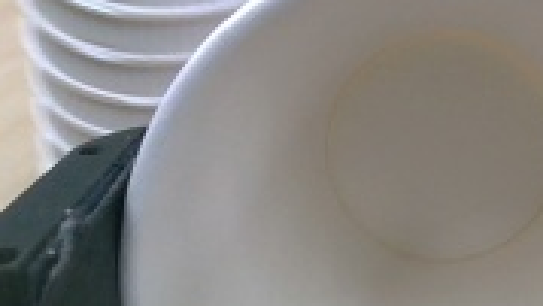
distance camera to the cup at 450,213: 0.109 meters.
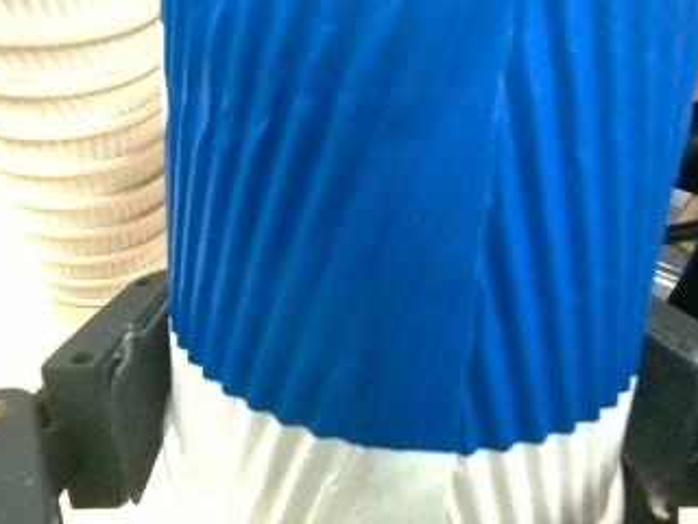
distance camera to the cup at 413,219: 0.045 meters.
